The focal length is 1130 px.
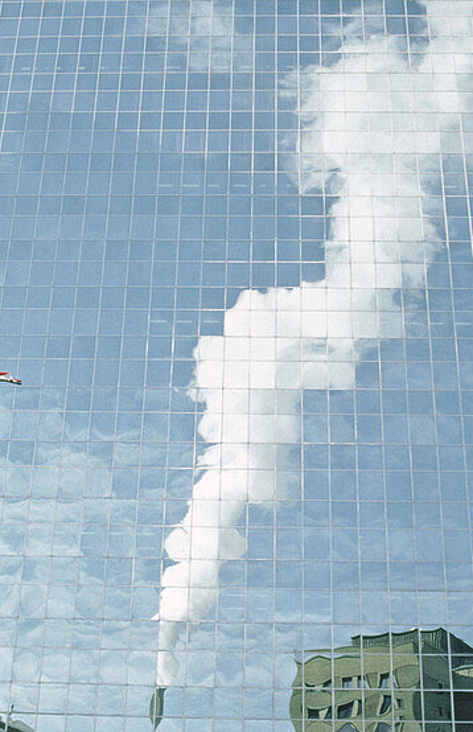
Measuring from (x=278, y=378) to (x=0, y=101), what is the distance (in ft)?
95.5

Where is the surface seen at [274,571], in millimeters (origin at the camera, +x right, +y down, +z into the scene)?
(2115, 11542, 62918)

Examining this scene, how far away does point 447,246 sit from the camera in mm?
72939

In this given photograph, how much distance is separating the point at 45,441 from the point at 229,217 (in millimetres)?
19432

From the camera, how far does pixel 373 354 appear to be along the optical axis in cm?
6945

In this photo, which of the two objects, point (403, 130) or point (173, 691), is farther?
point (403, 130)

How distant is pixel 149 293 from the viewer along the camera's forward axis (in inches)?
2806

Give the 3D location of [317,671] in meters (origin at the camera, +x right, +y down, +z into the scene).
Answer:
(4.39, 16.52, 60.28)

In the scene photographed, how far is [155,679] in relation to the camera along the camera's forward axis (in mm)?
60109

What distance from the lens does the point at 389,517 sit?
64204 mm

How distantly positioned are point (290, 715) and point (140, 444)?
58.7 feet

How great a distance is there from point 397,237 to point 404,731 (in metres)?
31.2

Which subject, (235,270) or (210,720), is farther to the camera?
(235,270)

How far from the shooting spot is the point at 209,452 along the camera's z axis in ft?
217

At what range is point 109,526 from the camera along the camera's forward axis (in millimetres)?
63959

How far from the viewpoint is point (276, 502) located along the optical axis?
64.8 m

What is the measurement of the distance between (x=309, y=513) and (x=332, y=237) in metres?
19.1

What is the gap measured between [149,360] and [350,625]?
20.1 metres

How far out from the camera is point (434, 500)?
6454 cm

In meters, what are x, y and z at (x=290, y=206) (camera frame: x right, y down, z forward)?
(3.50, -10.43, 74.71)

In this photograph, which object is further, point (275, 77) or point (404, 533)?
point (275, 77)
